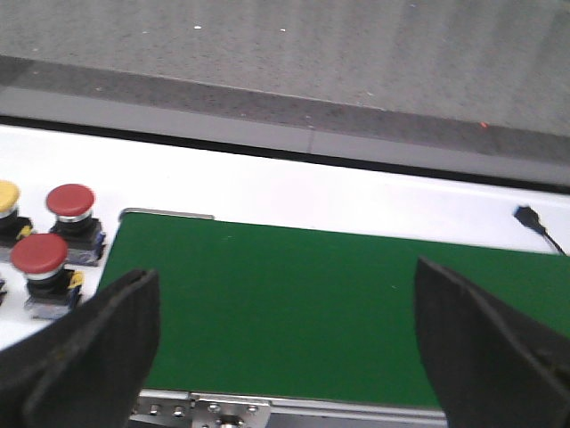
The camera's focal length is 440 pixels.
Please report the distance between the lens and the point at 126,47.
The point at 126,47 sits about 53.0 cm away.

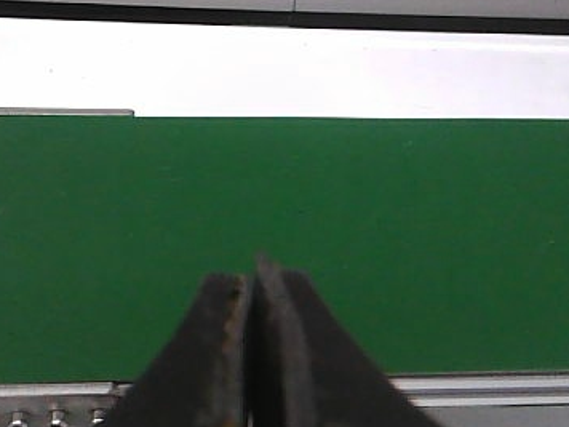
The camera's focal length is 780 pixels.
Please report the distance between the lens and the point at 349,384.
The point at 349,384 sits about 8.5 cm away.

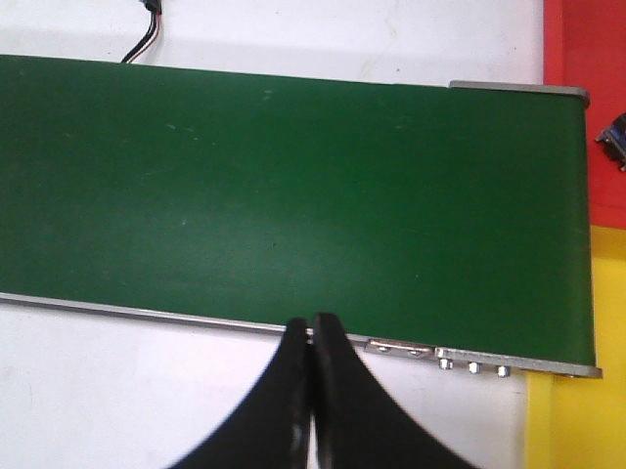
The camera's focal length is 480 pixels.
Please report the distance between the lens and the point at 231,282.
The point at 231,282 sits about 25.7 cm away.

